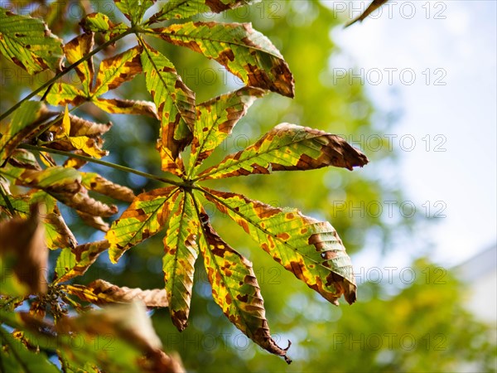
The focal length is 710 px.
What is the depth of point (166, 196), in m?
0.606
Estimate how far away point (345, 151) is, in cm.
54.3
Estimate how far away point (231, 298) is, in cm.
57.7
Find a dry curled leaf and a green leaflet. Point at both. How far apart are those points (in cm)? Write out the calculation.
Dry curled leaf: pixel (118, 294), depth: about 60.4 cm
Green leaflet: pixel (289, 153), depth: about 57.2 cm
Gap across the image: about 18.5 cm
Depth gap = 60.4 - 57.2 = 3.2 cm
Total distance = sqrt(gap across the image^2 + depth gap^2) = sqrt(18.5^2 + 3.2^2) = 18.8 cm
